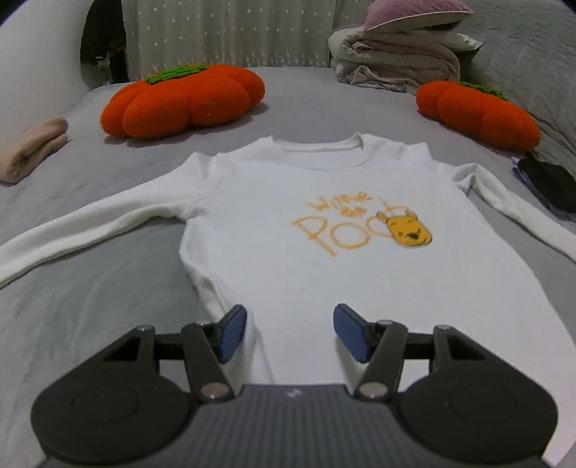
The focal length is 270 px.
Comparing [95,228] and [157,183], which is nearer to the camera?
[95,228]

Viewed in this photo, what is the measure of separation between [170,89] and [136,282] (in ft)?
1.295

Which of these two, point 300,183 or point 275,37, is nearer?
point 300,183

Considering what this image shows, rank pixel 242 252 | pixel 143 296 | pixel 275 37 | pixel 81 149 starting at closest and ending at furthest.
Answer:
1. pixel 143 296
2. pixel 242 252
3. pixel 81 149
4. pixel 275 37

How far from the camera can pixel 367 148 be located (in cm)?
37.8

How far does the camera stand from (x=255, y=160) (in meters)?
0.347

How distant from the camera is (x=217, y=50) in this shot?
70.72 inches

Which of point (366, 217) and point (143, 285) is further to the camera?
point (366, 217)

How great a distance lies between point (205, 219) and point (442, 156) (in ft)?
1.396

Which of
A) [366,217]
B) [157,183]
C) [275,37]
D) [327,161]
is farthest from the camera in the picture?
[275,37]

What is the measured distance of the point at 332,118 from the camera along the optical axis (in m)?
0.523

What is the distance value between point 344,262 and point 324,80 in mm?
962

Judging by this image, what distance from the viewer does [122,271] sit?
20.8 centimetres

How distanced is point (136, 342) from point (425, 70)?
1174mm

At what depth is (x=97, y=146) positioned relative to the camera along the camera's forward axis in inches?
16.94

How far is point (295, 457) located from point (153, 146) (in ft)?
1.627

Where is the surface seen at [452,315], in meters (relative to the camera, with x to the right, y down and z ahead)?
(0.127, 0.055, 0.185)

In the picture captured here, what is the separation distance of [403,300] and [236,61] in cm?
241.2

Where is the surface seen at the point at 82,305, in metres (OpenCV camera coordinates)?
(-0.185, 0.050, 0.176)

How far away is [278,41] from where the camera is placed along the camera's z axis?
1801mm

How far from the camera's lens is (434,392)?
0.179 ft

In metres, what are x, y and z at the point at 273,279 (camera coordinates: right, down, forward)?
(-0.017, 0.025, 0.209)

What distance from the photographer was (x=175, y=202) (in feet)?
0.845
